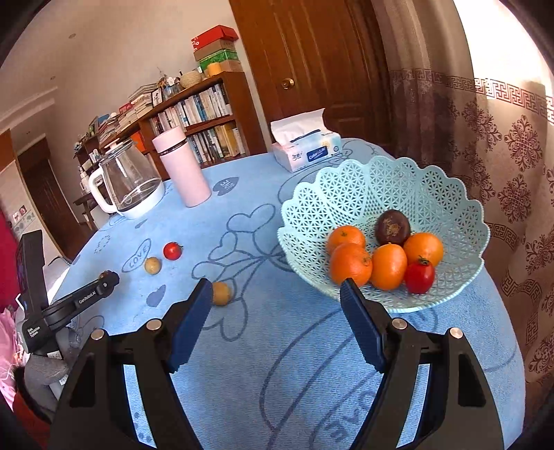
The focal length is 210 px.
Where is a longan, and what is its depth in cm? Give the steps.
Location: (220, 293)
Opposite edges: (222, 281), (222, 306)
Apparent size = 306 - 281 = 25 px
True size ≈ 2.5 cm
Distance from the camera = focal length * true size / apparent size = 210 * 2.5 / 25 = 21.0 cm
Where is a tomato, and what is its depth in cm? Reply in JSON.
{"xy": [419, 276], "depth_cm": 13.6}
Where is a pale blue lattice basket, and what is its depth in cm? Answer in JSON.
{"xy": [346, 180], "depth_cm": 26.5}
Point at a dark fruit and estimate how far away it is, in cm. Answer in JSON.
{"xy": [392, 227], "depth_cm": 19.2}
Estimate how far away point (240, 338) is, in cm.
17.4
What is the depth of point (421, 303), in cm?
11.7
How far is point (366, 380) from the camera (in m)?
0.116
